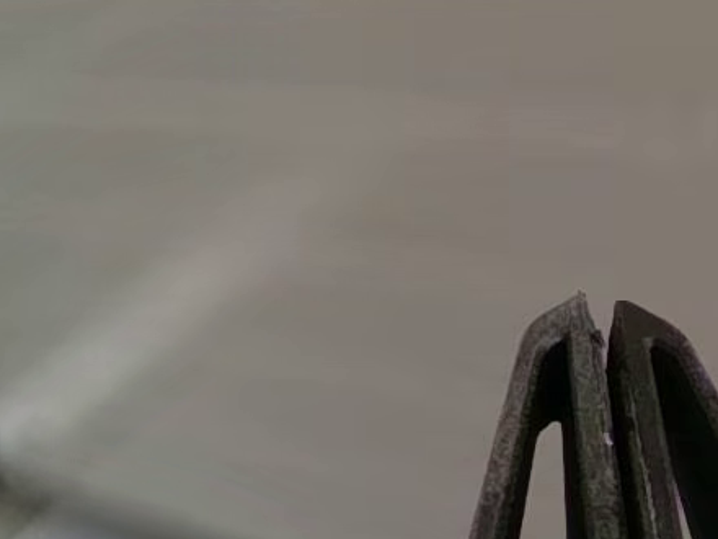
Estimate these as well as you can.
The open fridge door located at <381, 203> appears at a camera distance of 34.7 centimetres.
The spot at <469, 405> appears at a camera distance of 37.3 centimetres.
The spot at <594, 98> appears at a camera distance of 28.1 centimetres.
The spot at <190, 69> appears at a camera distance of 36.9 centimetres.
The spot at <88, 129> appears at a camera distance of 41.9 centimetres.
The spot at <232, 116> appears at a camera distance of 36.8 centimetres.
